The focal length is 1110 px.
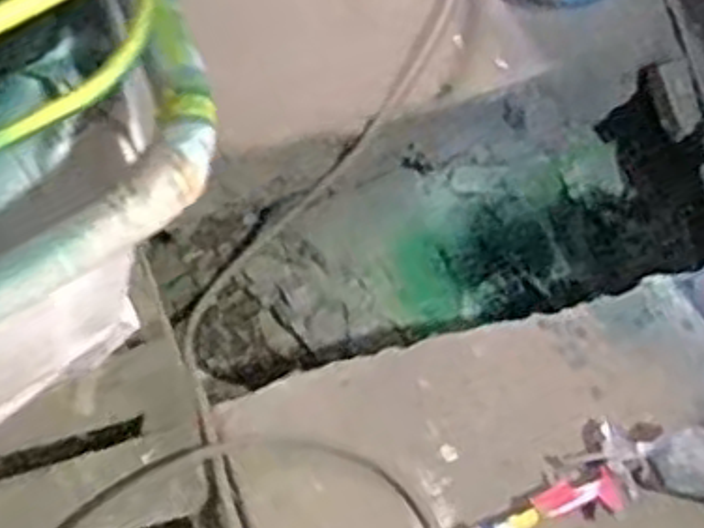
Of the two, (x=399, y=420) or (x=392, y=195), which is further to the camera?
(x=392, y=195)

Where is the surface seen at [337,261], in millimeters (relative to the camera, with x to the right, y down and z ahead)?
(-25, -4, 1861)

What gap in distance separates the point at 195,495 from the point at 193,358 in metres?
0.379

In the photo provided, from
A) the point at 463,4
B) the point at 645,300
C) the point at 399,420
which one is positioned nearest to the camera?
the point at 399,420

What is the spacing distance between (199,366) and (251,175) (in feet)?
1.060

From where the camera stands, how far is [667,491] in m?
1.473

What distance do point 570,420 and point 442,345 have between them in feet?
0.671

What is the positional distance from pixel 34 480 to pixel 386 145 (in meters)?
0.807

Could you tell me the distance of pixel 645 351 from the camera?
163.0 cm

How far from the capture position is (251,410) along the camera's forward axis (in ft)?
4.856

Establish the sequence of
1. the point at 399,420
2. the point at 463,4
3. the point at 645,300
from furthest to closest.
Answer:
the point at 463,4 → the point at 645,300 → the point at 399,420

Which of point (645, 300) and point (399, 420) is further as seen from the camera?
point (645, 300)

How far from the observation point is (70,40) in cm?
77.9

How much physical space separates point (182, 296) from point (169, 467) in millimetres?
412

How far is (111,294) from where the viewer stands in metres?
0.892

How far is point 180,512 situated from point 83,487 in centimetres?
13.5

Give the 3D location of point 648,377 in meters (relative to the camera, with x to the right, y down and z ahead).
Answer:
(0.423, 0.163, 1.615)

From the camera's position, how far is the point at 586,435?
153.9cm

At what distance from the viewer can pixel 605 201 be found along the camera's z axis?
1.994 m

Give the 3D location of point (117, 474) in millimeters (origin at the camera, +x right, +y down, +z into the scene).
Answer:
(-312, 280, 1442)

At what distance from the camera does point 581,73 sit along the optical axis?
1.915 metres

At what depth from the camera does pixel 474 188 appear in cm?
194.2
